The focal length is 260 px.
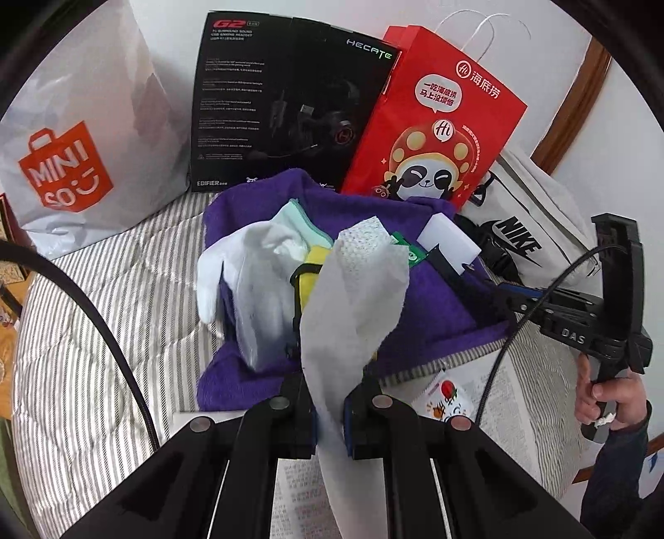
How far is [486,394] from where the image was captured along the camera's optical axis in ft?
0.771

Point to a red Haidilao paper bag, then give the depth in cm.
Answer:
[439,120], 26.2 cm

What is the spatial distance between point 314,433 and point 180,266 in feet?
0.727

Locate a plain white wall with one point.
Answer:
[174,25]

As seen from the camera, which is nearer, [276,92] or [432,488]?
[432,488]

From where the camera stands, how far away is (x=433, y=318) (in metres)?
0.274

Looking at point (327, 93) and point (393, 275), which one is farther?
point (327, 93)

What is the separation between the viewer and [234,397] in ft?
0.494

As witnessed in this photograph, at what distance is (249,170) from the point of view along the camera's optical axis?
28.3cm

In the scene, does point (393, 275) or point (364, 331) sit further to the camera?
point (393, 275)

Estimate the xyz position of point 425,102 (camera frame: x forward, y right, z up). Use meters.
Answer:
(0.238, 0.121, 0.232)

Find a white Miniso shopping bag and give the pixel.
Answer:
[79, 157]

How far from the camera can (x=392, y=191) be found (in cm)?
34.6

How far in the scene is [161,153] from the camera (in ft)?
0.658

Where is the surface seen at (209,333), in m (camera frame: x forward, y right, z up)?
(0.200, -0.102, -0.039)

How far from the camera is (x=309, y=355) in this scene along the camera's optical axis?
8.5 cm

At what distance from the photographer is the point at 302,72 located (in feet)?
0.637

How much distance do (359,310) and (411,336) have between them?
0.596 ft

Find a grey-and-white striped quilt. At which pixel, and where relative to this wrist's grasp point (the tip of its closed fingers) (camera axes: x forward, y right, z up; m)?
(124, 307), offset (0.052, -0.191, 0.017)

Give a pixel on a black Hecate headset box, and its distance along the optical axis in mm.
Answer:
[290, 99], 218 mm

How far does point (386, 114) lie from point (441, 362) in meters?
0.295

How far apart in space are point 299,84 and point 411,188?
8.66 inches
